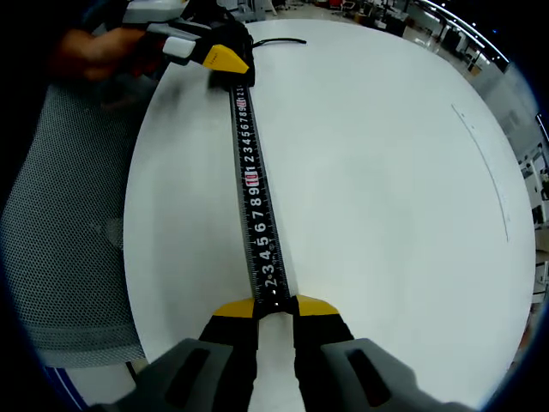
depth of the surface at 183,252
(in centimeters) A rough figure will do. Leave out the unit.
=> 14
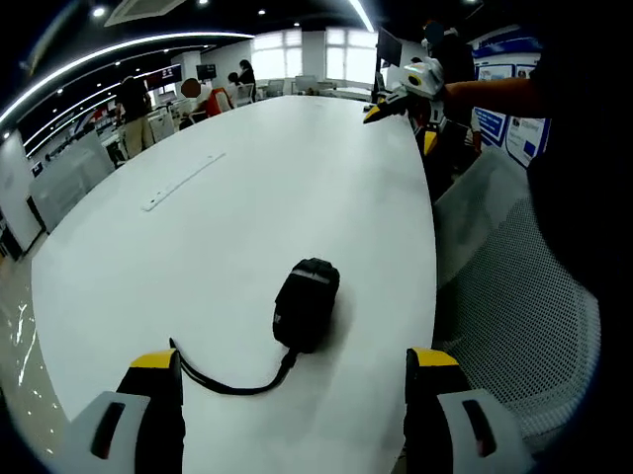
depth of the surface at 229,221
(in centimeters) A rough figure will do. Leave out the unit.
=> 34
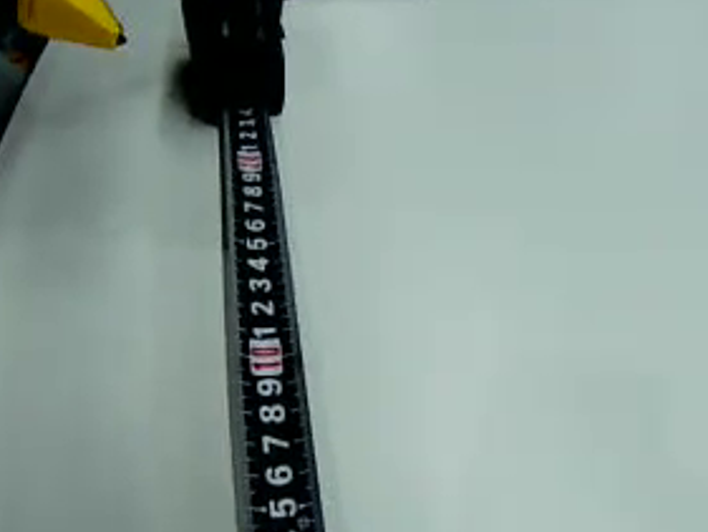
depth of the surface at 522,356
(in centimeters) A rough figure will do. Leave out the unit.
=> 18
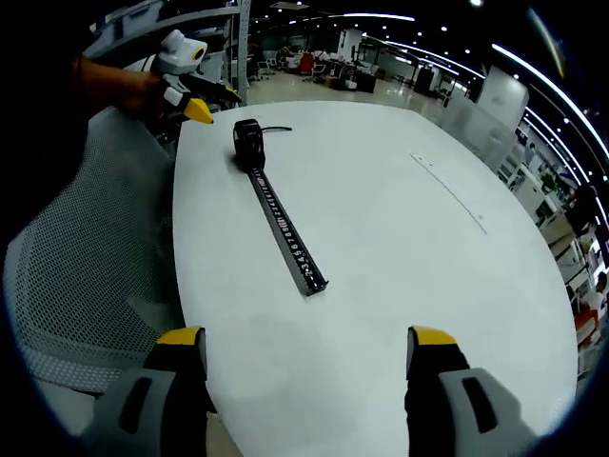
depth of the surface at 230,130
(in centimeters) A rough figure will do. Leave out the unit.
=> 45
